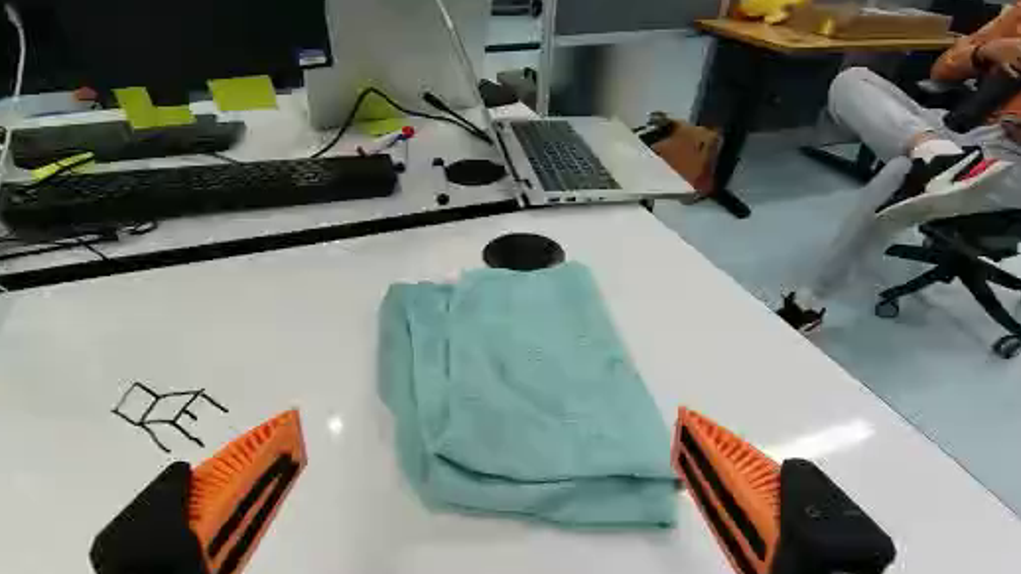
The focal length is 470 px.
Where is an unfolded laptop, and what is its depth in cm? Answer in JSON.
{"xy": [574, 158], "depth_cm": 68.5}
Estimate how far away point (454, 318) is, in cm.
41.1
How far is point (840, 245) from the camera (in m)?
1.368
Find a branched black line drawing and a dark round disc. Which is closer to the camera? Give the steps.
Branched black line drawing: pixel (172, 411), depth: about 35.4 cm
Dark round disc: pixel (523, 249), depth: about 52.8 cm
Depths: 35.4 < 52.8
Closer to the camera: branched black line drawing
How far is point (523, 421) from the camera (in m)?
0.325
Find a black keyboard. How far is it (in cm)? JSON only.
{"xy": [204, 186], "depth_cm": 58.1}
